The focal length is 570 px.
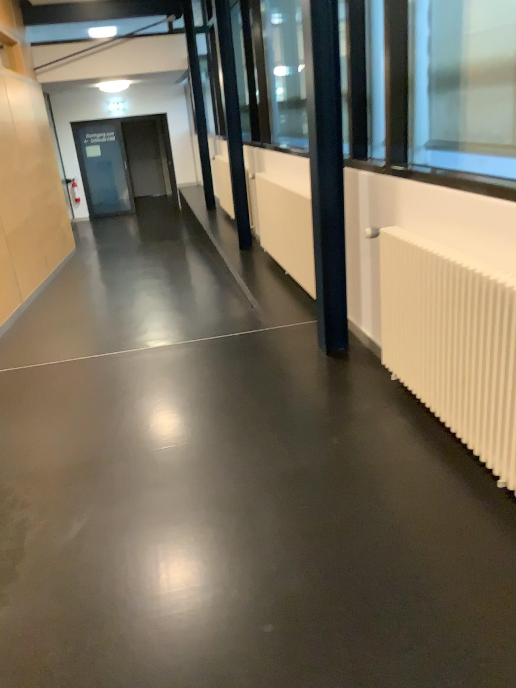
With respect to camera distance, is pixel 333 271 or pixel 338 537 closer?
pixel 338 537

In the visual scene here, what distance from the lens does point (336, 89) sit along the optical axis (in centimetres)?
313

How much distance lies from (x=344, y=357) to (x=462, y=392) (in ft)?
3.77

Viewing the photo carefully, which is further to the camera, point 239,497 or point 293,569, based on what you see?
point 239,497

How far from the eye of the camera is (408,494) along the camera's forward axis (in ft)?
7.17

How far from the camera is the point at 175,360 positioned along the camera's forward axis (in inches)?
142

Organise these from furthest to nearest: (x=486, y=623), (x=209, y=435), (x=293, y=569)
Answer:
1. (x=209, y=435)
2. (x=293, y=569)
3. (x=486, y=623)

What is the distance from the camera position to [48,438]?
2.84 metres

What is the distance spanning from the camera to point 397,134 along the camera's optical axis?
2875 mm

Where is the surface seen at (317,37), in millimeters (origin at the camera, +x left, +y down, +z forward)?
(-312, -1544, 2939)

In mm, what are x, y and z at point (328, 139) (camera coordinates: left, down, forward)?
(-391, -1083, 3131)

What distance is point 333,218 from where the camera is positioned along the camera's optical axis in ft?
10.8

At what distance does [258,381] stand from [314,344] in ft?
1.97

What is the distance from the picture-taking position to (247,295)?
15.1ft

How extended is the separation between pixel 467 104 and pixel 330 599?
212cm

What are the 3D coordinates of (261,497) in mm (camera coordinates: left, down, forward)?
(-15, 641, 2268)

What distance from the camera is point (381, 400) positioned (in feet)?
9.44

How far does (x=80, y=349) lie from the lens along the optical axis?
13.0ft

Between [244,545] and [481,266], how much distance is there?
1.31m

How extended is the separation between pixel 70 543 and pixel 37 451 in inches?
29.4

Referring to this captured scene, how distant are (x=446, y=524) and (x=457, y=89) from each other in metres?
1.93

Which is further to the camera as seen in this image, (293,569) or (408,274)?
(408,274)

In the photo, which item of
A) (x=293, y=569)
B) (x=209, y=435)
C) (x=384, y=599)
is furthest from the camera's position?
(x=209, y=435)
